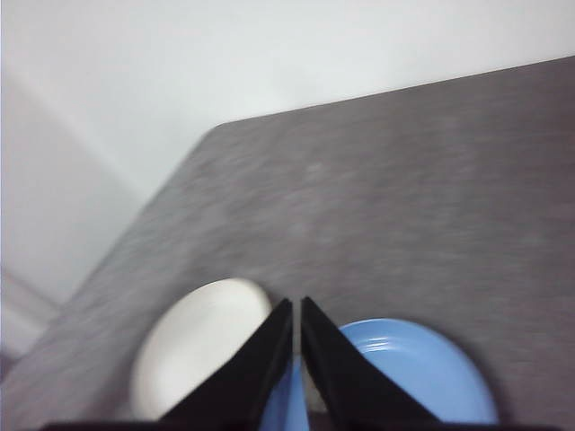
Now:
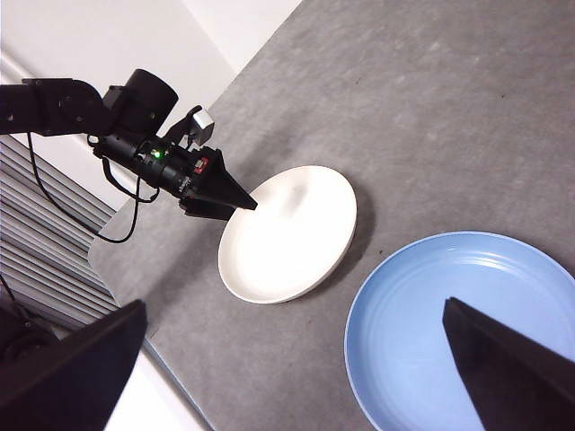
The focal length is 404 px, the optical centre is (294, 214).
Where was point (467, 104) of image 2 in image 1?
[348, 210]
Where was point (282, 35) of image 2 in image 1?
[185, 167]
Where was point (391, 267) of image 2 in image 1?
hidden
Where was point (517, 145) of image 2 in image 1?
[391, 238]
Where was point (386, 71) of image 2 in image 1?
[280, 190]
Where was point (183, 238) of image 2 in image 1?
[95, 379]
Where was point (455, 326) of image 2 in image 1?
on the gripper
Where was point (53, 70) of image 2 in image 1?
out of view
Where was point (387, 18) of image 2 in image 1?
[274, 147]
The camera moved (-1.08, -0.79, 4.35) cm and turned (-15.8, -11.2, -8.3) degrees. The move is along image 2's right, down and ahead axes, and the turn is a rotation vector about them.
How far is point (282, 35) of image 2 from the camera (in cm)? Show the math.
In image 1: (185, 167)
Lens distortion: small
Without the rotation = (185, 167) rotated by (15.8, 11.2, 8.3) degrees = (278, 40)
Disparity in y = 40 - 35 = 5 px, too small to triangulate
Depth by eye ≈ 87.6 cm
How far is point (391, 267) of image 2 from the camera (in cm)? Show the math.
In image 1: hidden, so can't triangulate
Depth by eye ≈ 39.5 cm
